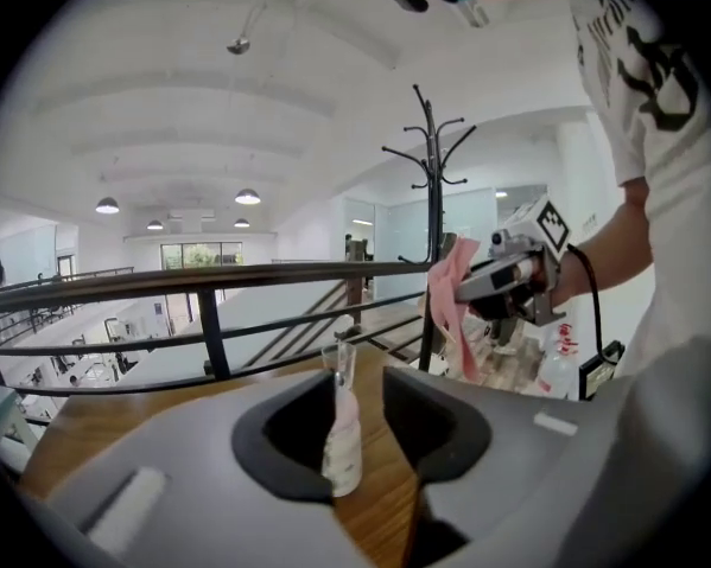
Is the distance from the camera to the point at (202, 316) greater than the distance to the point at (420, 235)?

No.

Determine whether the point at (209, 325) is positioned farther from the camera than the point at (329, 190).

No.

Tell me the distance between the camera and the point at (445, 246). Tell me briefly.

Approximately 1.48 metres.

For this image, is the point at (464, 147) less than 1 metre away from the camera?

No.

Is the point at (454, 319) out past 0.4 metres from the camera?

No.

